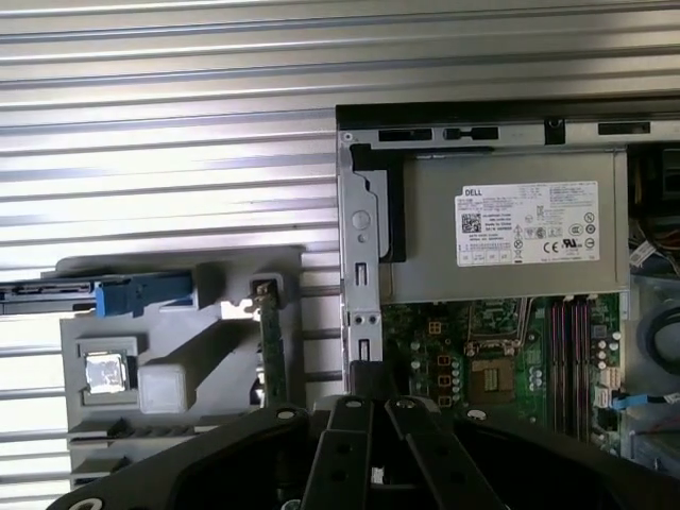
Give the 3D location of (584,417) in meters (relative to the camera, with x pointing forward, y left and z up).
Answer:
(0.370, -0.217, -0.140)

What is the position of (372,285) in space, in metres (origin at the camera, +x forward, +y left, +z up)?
(0.208, -0.016, -0.013)

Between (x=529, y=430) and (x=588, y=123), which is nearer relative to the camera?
(x=529, y=430)

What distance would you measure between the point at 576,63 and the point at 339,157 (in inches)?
11.51

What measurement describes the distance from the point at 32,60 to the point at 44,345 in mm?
257

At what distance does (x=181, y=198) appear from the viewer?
0.375m

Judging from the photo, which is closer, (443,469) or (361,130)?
(443,469)

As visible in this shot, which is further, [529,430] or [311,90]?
[311,90]

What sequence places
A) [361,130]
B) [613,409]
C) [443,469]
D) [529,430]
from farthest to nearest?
[613,409], [361,130], [529,430], [443,469]

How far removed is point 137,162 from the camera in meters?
0.374

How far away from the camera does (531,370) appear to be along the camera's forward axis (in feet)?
1.223

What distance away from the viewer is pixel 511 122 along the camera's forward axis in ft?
0.690

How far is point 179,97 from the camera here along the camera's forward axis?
37.1cm

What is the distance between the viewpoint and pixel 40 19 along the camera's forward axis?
1.206 feet

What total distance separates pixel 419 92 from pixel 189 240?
0.244 m

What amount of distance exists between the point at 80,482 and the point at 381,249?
13.77 inches

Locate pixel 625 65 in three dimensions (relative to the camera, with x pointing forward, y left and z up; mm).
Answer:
(371, -254, 174)

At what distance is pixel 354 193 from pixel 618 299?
0.990 feet

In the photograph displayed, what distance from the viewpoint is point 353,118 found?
0.680 ft

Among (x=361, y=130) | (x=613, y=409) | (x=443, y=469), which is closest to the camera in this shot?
(x=443, y=469)

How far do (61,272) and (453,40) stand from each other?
0.407 metres

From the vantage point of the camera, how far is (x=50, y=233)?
0.377 m

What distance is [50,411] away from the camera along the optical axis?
384 mm
